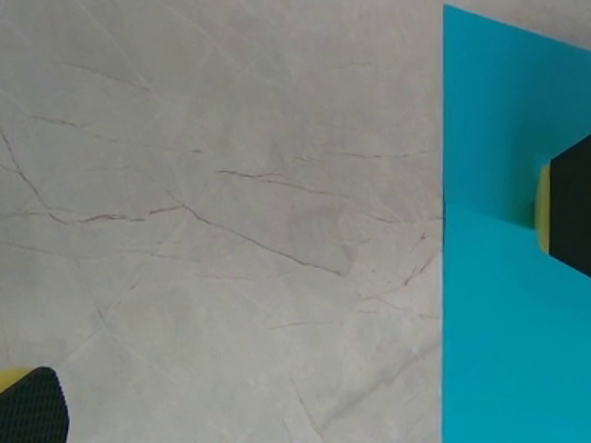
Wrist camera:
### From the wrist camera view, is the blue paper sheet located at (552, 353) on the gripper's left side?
No.

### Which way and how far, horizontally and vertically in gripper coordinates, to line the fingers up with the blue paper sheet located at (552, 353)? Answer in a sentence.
It's 8.8 cm to the right and 10.9 cm down in the gripper's frame.

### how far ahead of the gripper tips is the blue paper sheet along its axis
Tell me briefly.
That'd be 12.7 cm.

